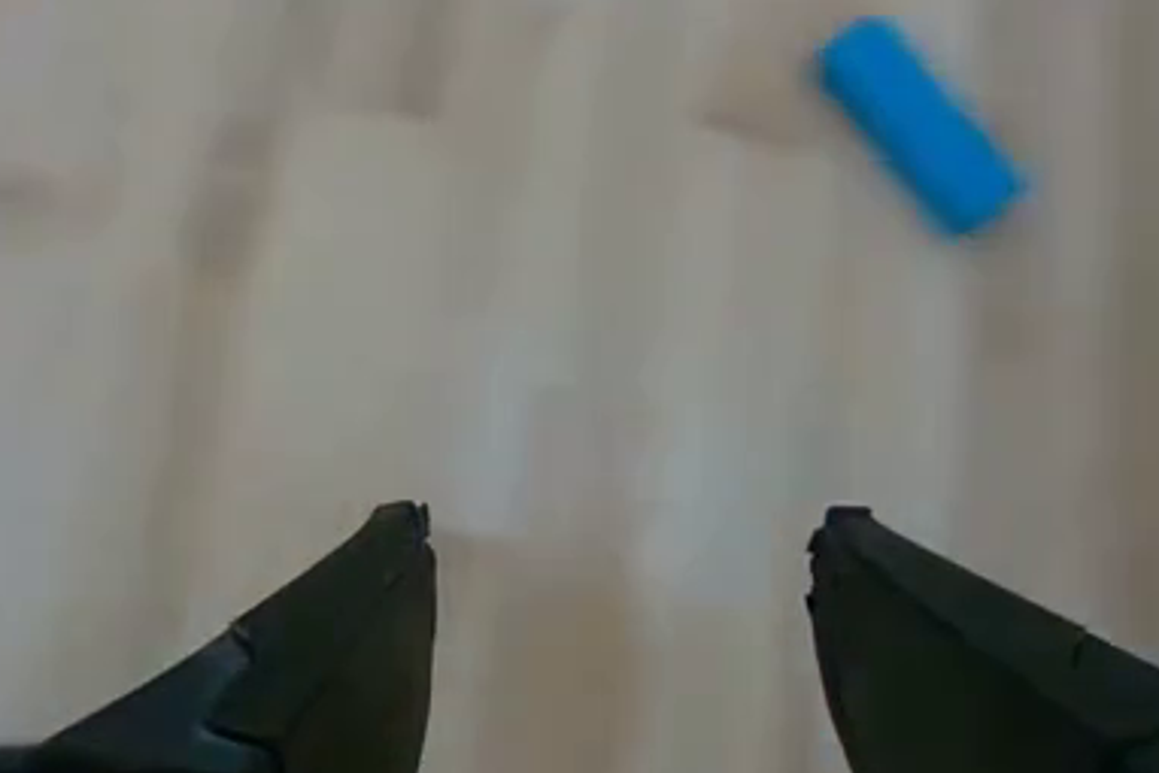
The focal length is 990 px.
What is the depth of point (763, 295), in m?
0.314
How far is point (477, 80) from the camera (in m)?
0.324
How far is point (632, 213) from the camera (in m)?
0.318
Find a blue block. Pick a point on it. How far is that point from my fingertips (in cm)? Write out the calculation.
Where the fingertips would meet: pixel (627, 547), depth ≈ 11.0 cm
Blue block: pixel (929, 137), depth ≈ 31.0 cm
Ahead = object depth - fingertip depth = 31.0 - 11.0 = 20.0 cm
Right of the fingertips ≈ 11.5 cm
Down from the fingertips ≈ -9.5 cm
Total distance = √(ahead² + right² + down²) = √(20.0² + 11.5² + (-9.5)²) = 24.9 cm
